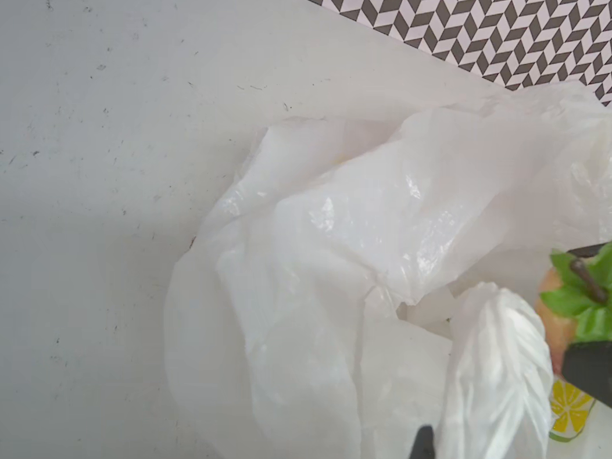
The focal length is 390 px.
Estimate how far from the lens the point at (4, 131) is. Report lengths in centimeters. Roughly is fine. ~30 cm
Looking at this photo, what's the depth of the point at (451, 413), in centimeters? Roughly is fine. ~7 cm
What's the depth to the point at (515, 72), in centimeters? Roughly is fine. ~58 cm
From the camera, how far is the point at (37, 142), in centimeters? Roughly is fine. ~30 cm
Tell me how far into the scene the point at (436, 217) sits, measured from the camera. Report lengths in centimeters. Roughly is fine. ~22 cm
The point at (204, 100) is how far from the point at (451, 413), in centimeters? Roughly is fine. ~33 cm
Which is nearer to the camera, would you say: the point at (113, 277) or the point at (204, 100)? The point at (113, 277)
